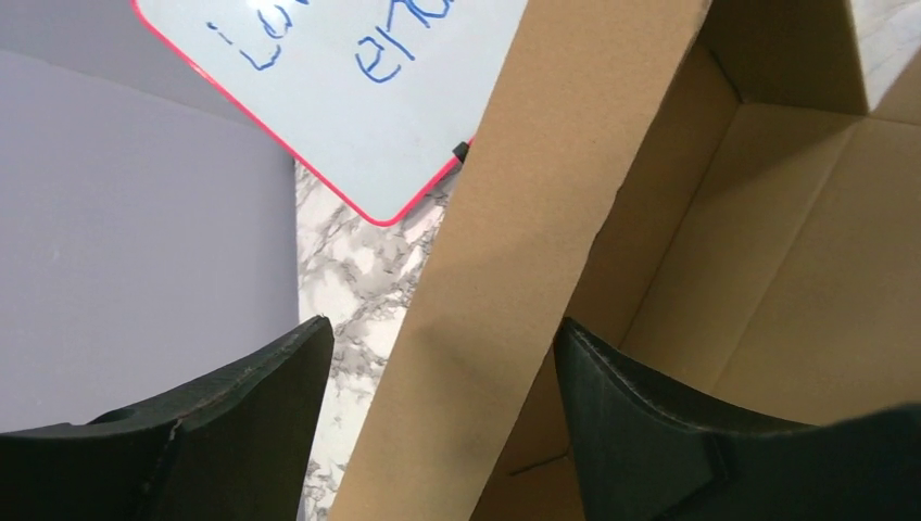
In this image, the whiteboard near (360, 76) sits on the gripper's left.
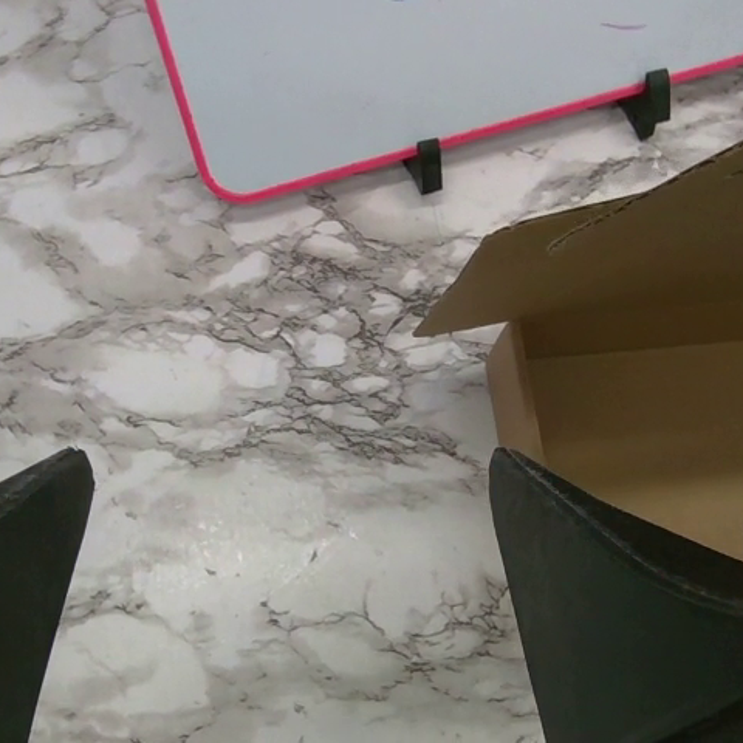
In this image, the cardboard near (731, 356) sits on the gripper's right.
